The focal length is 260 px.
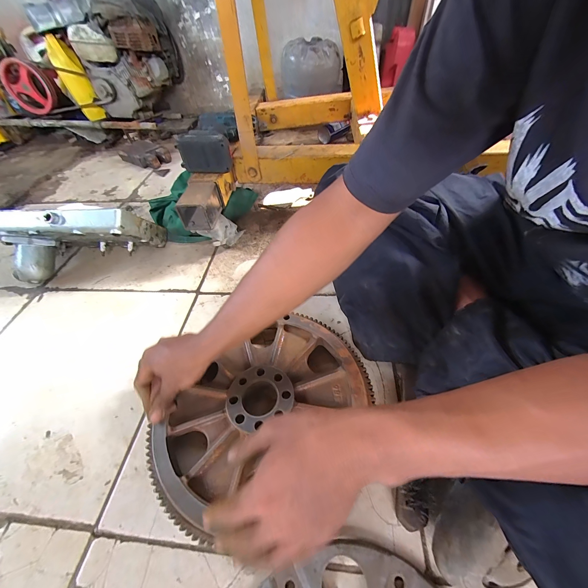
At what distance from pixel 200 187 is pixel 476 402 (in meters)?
0.60

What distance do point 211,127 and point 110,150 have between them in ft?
2.84

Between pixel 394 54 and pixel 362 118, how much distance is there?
0.51 m

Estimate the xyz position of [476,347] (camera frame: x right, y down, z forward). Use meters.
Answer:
(0.222, 0.064, 0.321)

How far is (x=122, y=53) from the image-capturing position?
98.9 cm

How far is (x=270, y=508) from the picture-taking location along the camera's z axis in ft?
0.64

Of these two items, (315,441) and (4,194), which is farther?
(4,194)

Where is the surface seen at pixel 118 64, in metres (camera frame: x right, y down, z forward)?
(-0.679, -0.890, 1.023)

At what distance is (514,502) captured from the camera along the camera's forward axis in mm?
212

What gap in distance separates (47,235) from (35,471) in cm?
47.9

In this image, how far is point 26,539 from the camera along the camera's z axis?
13.01 inches

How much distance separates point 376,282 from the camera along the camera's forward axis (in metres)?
0.42

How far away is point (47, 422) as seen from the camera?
0.43 m

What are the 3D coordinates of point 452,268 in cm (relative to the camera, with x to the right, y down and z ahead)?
(24.2, -3.9, 40.4)

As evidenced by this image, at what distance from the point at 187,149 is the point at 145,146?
2.213 feet

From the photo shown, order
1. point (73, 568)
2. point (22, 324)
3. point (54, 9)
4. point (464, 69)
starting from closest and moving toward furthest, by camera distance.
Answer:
point (464, 69) → point (73, 568) → point (22, 324) → point (54, 9)

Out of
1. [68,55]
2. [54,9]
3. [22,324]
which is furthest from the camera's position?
[68,55]

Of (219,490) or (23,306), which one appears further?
(23,306)

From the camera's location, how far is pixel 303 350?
437 mm

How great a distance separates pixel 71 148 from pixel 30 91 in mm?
218

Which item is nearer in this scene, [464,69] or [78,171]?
[464,69]

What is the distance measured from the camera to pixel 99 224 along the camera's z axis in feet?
1.83

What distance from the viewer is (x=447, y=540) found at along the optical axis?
252 millimetres
